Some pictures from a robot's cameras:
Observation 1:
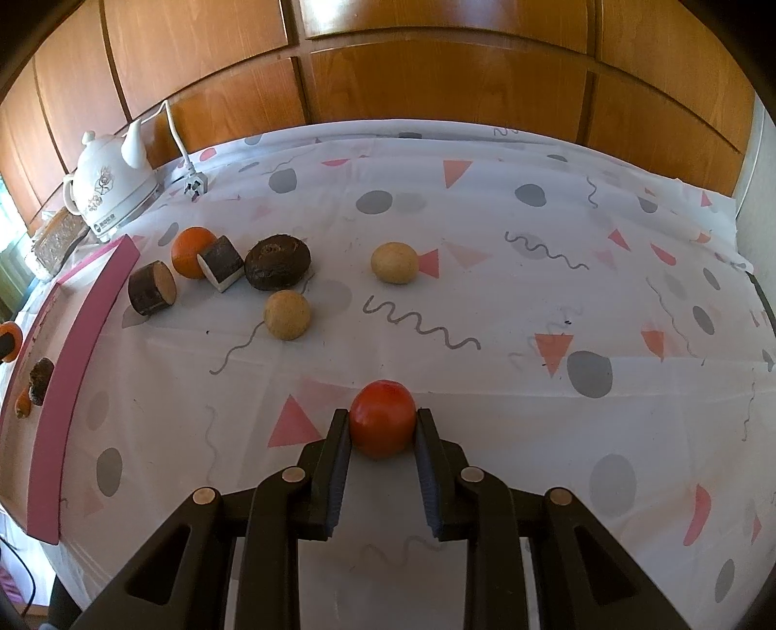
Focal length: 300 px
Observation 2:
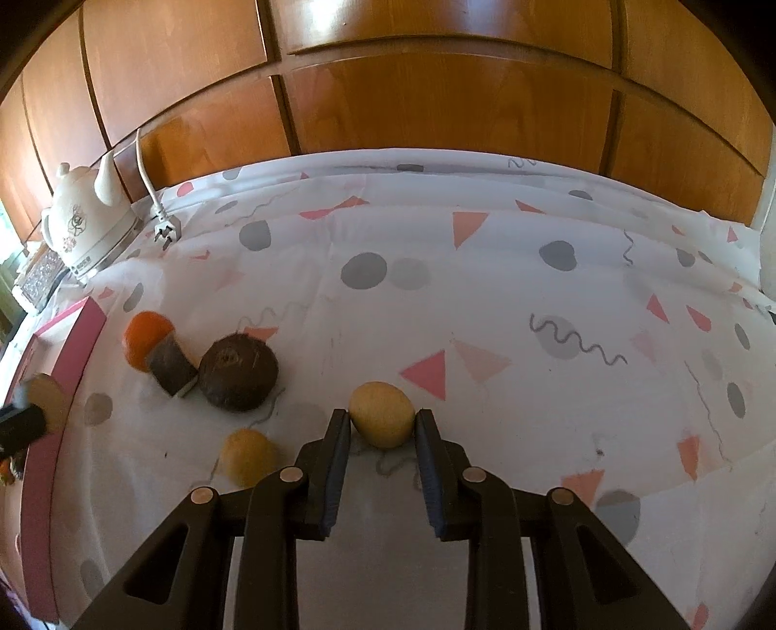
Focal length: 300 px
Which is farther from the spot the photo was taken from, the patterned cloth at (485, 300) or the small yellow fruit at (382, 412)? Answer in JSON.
{"answer": "patterned cloth"}

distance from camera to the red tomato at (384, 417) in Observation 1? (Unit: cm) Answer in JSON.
{"answer_cm": 11}

